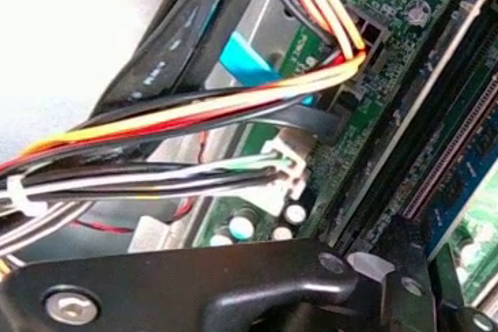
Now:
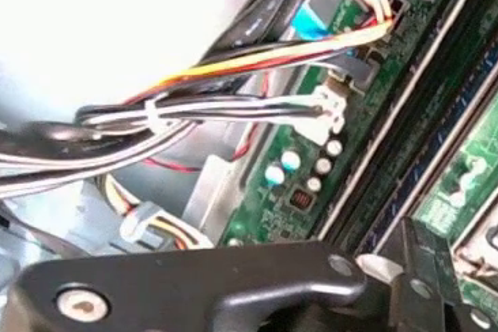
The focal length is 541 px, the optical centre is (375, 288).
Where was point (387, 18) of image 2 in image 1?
[358, 52]
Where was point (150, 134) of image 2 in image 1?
[24, 217]
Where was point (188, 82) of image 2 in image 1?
[71, 150]
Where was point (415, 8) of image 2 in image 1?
[400, 33]
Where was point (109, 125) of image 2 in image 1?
out of view
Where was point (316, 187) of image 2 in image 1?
hidden
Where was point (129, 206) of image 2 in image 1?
hidden
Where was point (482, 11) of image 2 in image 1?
[490, 37]
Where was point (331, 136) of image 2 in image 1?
[289, 203]
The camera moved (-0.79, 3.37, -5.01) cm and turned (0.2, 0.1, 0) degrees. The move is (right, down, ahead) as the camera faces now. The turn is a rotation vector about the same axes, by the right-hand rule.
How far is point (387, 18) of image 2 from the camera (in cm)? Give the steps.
Match in image 1: (358, 52)
Lens distortion: small
Corrected for the turn = (358, 52) rotated by (-0.2, -0.1, 0) degrees = (357, 54)
Parallax in y = 54 - 18 = 36 px
Pixels from centre = 54 - 288 = -234 px
Depth = (focal length × move down - pixels from centre × move ahead) / parallax = (541 × 3.37 - (-234) × (-5.01)) / 36 = (1823.17 - 1172.34) / 36 = 650.83 / 36 = 18.1 cm
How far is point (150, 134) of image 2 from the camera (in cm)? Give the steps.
Match in image 1: (24, 217)
Lens distortion: too large to triangulate
Depth ≈ 17.5 cm
